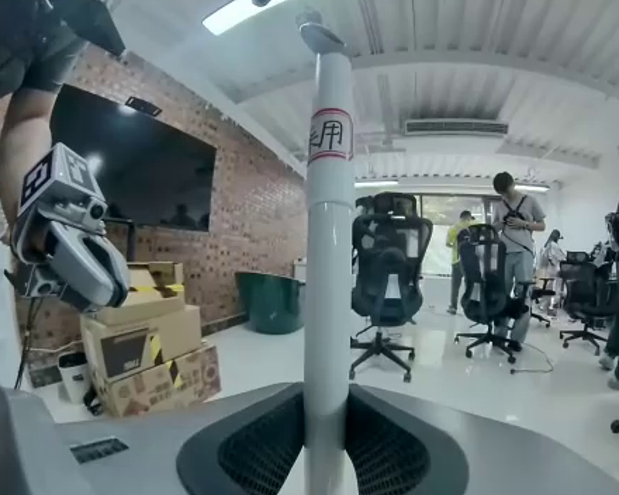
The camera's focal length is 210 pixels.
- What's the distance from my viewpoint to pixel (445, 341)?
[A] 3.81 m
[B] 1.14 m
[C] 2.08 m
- [C]
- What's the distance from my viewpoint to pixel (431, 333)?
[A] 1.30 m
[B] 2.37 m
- [B]
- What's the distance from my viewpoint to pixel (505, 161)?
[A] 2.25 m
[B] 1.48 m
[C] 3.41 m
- [C]
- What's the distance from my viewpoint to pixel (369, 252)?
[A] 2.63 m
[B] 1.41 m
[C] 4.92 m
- [B]
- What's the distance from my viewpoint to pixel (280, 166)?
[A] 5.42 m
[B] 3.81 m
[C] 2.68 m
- [B]
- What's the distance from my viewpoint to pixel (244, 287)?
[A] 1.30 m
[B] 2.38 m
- [B]
